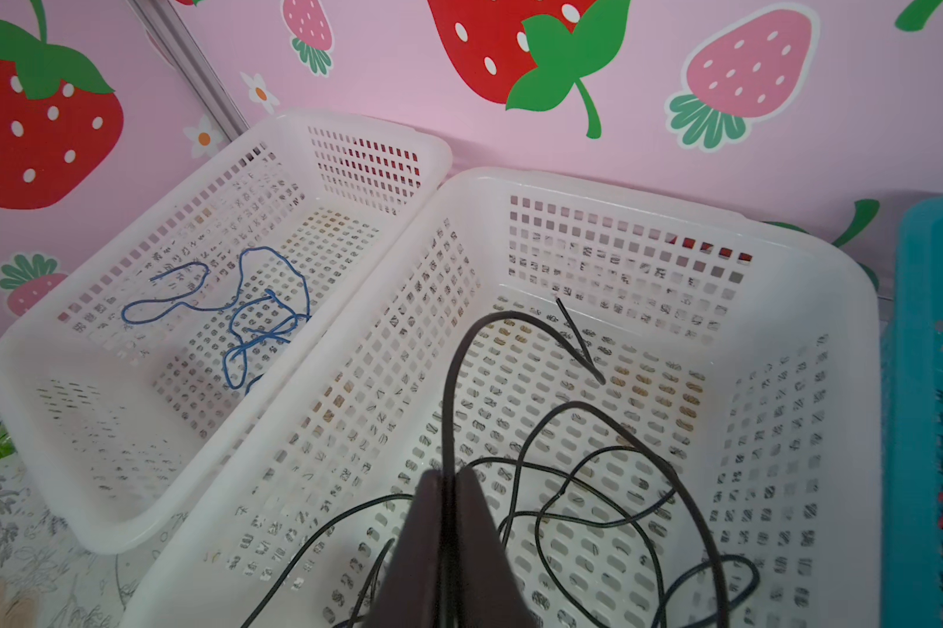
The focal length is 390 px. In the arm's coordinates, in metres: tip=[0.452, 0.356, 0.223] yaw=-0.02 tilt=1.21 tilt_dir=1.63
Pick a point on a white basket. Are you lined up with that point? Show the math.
White basket: at (125, 417)
Spot straight below the gripper: (492, 559)
Gap right in the image ≈ -0.314 m
Gap up in the image ≈ 0.112 m
Image right, in the arm's axes = (cos(yaw), sin(yaw)) = (cos(-0.02), sin(-0.02)) = (1.000, -0.020)
Image up, in the arm's axes = (-sin(yaw), cos(yaw)) = (0.020, 1.000)
Move = gap right × image right + gap up × image up = -0.314 × (1.000, -0.020) + 0.112 × (0.020, 1.000) = (-0.312, 0.118) m
Goal = tip + move = (0.452, 0.356) + (-0.312, 0.118) = (0.140, 0.474) m
Distance to move = √((-0.312)² + 0.118²) = 0.334 m
Lined up (within 0.02 m)? 0.334 ≥ 0.02, so no
